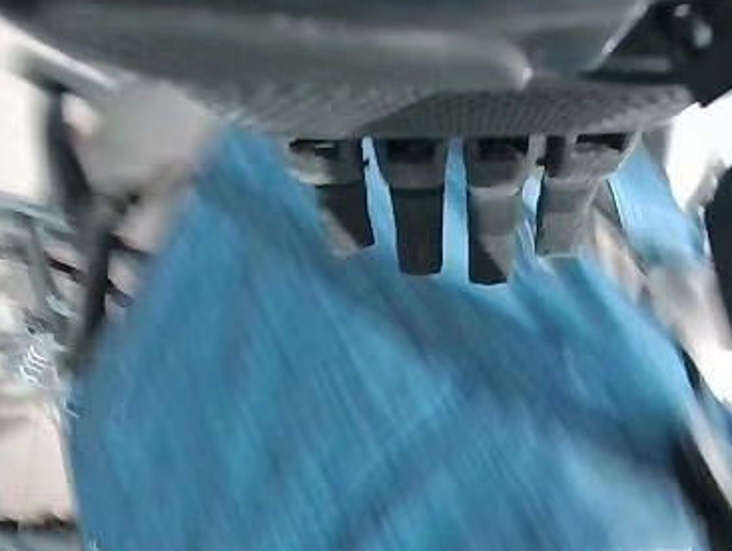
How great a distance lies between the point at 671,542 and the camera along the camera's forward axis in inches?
7.67

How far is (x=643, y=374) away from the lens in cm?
22.7

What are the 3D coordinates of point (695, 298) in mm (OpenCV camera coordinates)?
(131, 8, 224)

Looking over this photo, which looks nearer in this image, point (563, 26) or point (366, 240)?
point (563, 26)

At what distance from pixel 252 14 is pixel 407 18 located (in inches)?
0.55

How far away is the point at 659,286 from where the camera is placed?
0.234 m

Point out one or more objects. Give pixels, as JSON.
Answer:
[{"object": "blue cloth", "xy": [346, 506]}]

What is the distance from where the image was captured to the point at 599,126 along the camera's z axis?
83mm

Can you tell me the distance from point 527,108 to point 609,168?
52 mm

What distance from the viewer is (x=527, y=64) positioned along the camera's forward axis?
64 millimetres

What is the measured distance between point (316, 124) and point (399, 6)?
0.031 metres

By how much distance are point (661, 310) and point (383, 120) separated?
19.0 cm

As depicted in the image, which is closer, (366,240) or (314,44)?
(314,44)

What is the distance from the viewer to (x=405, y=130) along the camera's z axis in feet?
0.291

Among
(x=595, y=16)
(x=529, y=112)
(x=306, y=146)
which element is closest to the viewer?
(x=595, y=16)

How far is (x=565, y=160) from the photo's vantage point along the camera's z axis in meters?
0.122

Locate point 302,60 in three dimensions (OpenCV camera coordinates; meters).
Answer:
(-0.006, -0.021, 0.066)

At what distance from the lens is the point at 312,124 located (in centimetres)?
8.6
